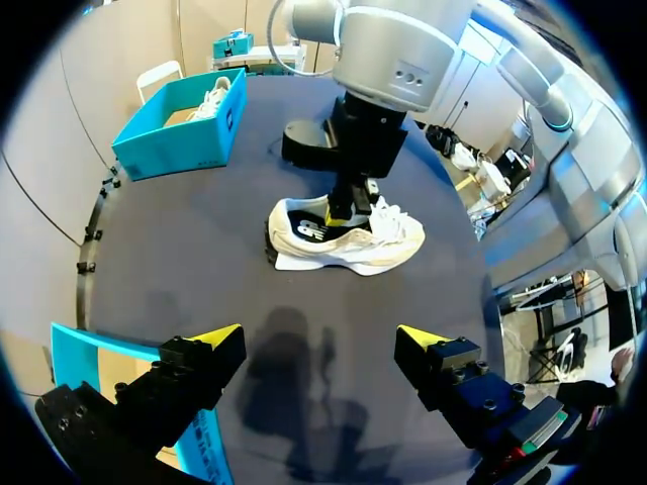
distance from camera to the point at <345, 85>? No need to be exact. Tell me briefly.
About 0.14 meters from the camera.

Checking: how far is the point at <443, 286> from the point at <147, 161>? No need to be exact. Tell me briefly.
About 0.74 meters apart.

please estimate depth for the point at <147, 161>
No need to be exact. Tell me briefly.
I'd estimate 0.36 meters.

